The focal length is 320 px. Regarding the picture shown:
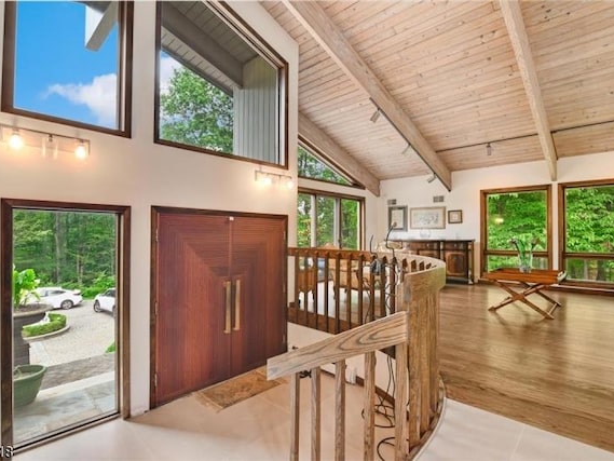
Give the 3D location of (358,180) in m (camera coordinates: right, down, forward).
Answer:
(1.30, -1.25, 8.21)

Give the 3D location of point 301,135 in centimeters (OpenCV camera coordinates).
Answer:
(-12, -200, 681)

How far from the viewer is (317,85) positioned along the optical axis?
5.84 m

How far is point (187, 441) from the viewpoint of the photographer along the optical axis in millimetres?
2779

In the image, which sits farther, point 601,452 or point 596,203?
point 596,203

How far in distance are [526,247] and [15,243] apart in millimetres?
8086

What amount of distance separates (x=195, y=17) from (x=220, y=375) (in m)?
4.34

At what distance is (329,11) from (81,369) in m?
5.03

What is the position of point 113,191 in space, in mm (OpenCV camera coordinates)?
(-1823, -366, 3006)

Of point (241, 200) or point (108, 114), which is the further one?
point (241, 200)

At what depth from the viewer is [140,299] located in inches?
124

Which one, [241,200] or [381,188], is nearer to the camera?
[241,200]

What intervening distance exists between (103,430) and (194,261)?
5.67 feet

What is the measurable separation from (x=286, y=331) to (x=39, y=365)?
279 cm

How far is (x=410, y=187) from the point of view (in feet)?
27.1

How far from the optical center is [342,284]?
5141 mm

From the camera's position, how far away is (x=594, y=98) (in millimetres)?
4905

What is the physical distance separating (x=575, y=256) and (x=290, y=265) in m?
5.60

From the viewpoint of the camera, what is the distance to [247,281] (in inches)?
165

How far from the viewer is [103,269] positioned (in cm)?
309

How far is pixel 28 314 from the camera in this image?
267 centimetres

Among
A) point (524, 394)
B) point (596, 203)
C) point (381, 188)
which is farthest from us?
point (381, 188)

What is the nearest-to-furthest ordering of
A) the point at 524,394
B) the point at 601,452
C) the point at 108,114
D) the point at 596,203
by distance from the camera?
the point at 601,452
the point at 524,394
the point at 108,114
the point at 596,203
